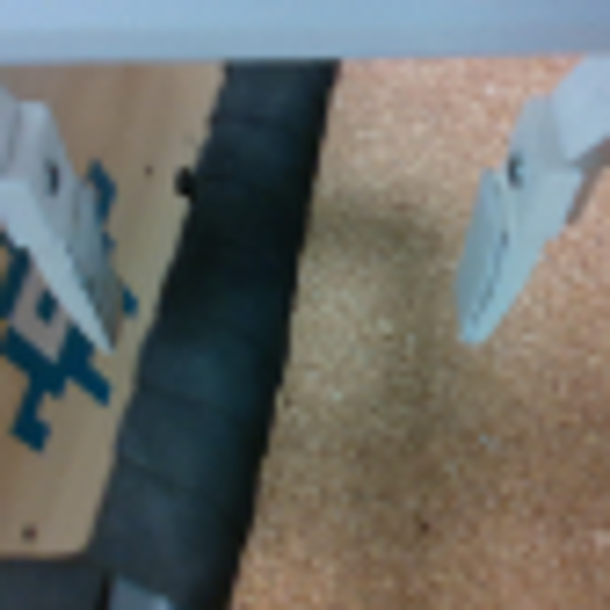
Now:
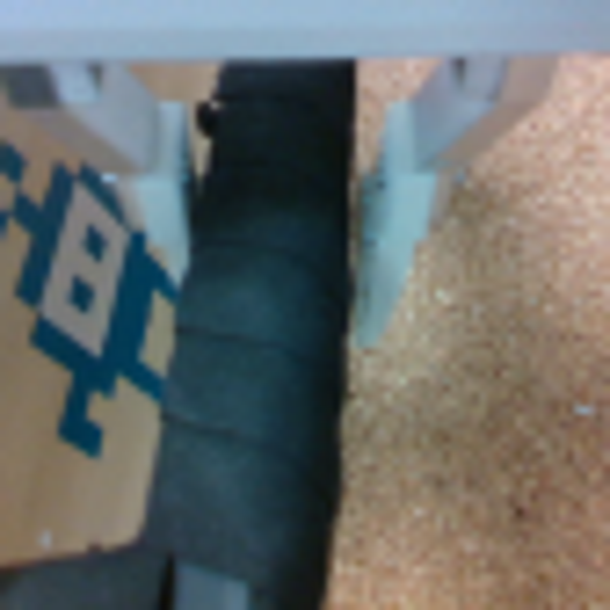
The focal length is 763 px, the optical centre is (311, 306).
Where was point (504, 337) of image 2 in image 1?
[431, 369]
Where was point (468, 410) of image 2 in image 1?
[390, 430]
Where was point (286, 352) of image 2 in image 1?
[226, 413]
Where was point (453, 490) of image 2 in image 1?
[368, 500]
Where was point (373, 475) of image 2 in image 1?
[300, 478]
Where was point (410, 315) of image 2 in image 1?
[351, 337]
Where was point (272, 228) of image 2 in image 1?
[226, 301]
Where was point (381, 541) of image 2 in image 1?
[299, 538]
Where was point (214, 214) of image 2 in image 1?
[178, 280]
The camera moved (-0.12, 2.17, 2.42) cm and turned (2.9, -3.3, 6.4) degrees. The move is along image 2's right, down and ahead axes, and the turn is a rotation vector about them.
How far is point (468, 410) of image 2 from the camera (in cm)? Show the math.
Match in image 1: (390, 430)
Lens distortion: small
Corrected for the turn = (390, 430) rotated by (-2.9, 3.3, -6.4) degrees = (451, 459)
Shift in y = 459 − 410 = 49 px
Pixels from centre = 459 − 306 = 153 px
Depth = (focal length × move down − pixels from centre × move ahead) / shift = (763 × 2.17 − 153 × 2.42) / 49 = (1655.71 − 370.26) / 49 = 1285.45 / 49 = 26.2 cm
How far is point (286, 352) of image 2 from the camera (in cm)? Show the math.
Match in image 1: (226, 413)
Lens distortion: small
Corrected for the turn = (226, 413) rotated by (-2.9, 3.3, -6.4) degrees = (284, 459)
Shift in y = 459 − 352 = 107 px
Pixels from centre = 459 − 306 = 153 px
Depth = (focal length × move down − pixels from centre × move ahead) / shift = (763 × 2.17 − 153 × 2.42) / 107 = (1655.71 − 370.26) / 107 = 1285.45 / 107 = 12.0 cm
